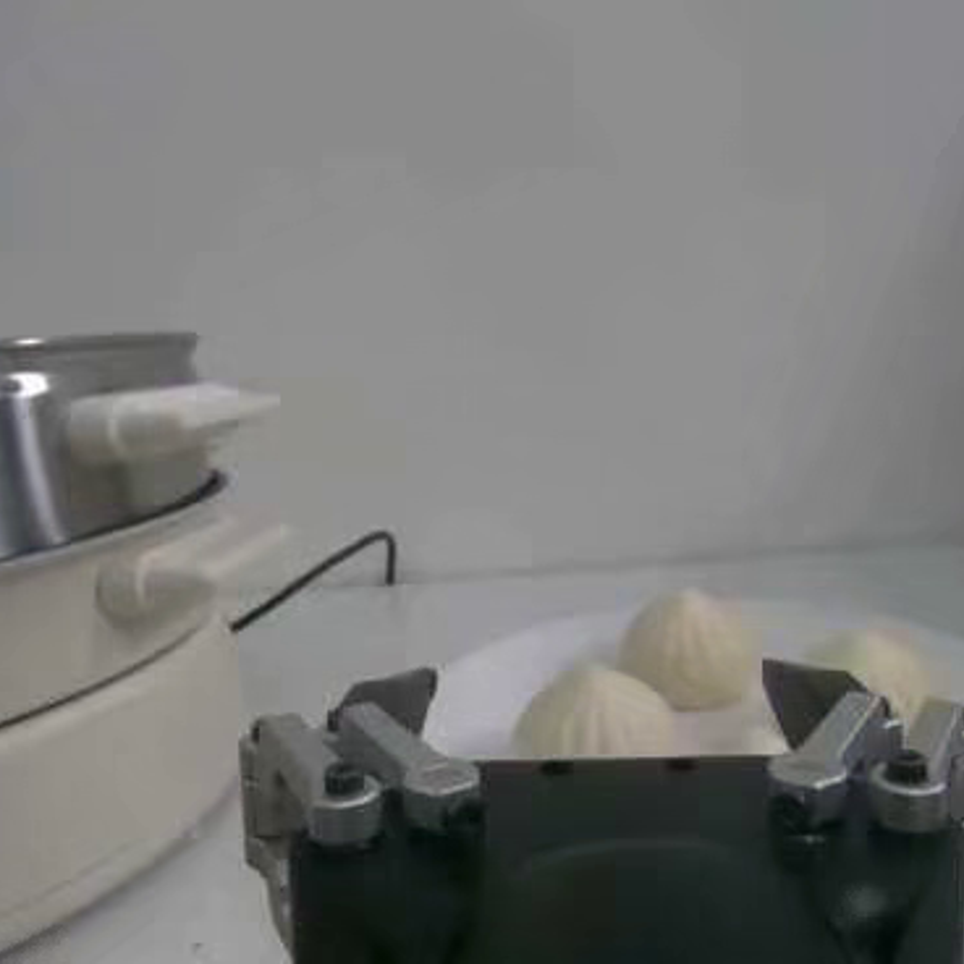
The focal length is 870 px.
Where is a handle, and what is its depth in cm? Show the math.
Pixel: (129, 425)
Edge pixels: (170, 389), (177, 451)
Size in pixels = √((177 - 170)² + (451 - 389)²) = 62 px
True size ≈ 2.4 cm
Depth = focal length × true size / size in pixels = 870 × 2.4 / 62 = 33.7 cm
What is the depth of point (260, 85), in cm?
66.6
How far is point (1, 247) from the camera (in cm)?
66.3
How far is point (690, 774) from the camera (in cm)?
16.0
